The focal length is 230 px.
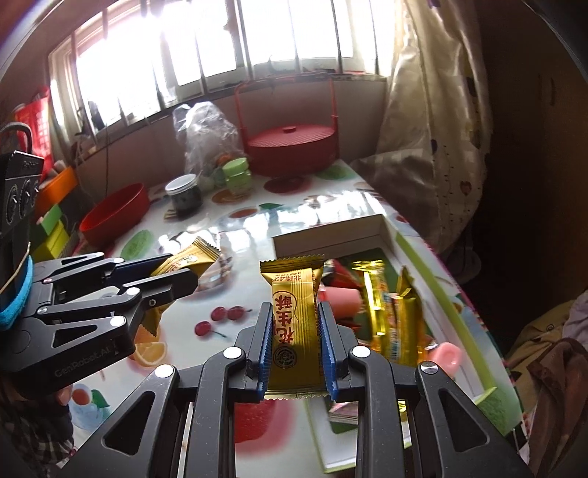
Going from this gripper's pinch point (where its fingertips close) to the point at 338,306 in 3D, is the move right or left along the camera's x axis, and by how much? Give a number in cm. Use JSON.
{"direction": "right", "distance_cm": 3.9}

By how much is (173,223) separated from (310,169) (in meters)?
0.306

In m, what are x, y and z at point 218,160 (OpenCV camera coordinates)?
(-0.171, -0.205, 0.470)

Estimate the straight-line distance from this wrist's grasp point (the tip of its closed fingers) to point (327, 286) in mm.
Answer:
75

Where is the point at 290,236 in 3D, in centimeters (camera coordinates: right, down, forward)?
(-0.4, -1.5, 26.8)

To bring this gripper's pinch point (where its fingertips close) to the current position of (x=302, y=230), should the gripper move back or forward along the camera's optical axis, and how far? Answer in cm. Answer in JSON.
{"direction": "forward", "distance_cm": 13.6}

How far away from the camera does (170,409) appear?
4.9cm

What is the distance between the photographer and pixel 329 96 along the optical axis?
56.6 centimetres

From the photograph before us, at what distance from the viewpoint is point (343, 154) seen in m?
0.688

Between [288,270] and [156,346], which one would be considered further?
[156,346]

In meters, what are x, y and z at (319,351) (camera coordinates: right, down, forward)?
(0.012, 0.046, 0.096)

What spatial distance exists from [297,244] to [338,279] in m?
0.081

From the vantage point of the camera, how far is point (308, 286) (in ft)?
0.375

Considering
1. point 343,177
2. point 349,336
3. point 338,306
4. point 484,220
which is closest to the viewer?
point 349,336

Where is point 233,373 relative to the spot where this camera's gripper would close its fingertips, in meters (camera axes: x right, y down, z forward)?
(-0.023, 0.008, -0.059)

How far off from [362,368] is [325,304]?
0.145 ft

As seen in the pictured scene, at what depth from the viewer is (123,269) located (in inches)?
4.94

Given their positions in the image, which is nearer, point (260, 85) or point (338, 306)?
point (338, 306)

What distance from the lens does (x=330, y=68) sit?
0.535 meters

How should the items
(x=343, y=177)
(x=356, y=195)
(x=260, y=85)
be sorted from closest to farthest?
(x=356, y=195) → (x=343, y=177) → (x=260, y=85)

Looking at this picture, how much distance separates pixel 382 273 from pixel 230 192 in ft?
1.125

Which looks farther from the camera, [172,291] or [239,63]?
[239,63]

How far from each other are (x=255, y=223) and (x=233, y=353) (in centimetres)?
29.4

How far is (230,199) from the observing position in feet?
1.417

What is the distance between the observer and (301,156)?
442 mm

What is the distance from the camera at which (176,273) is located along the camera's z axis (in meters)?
0.128

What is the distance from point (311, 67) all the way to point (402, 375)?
2.495 feet
